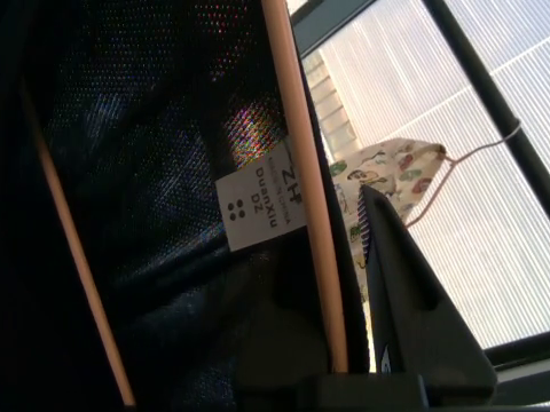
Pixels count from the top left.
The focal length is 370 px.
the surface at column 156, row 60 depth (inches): 6
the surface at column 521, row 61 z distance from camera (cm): 95
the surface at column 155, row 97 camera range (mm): 145
